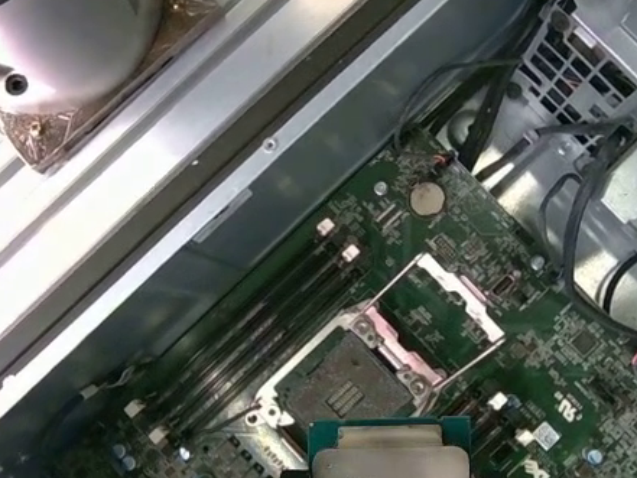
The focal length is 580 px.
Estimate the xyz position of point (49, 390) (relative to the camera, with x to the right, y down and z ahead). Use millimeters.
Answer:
(-116, 66, 252)

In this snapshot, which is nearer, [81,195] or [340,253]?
[340,253]

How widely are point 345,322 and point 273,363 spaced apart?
4.8cm

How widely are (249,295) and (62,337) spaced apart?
0.498 ft

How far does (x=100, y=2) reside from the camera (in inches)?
12.99

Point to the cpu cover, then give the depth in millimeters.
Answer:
(480, 316), 321 millimeters

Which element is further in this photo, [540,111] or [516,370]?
[540,111]

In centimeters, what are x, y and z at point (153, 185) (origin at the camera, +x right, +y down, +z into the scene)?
(-10.4, -3.3, 37.5)

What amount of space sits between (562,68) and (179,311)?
241 mm

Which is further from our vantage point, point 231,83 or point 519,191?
point 231,83

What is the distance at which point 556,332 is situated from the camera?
31.9 centimetres

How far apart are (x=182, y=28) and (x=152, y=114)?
57mm

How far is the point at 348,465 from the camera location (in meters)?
0.151

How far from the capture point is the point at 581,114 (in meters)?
0.315

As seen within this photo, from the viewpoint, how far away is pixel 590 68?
28.0 centimetres

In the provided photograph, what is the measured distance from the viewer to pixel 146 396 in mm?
329

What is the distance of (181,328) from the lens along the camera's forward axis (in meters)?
0.336

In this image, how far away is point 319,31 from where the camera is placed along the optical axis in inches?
14.84
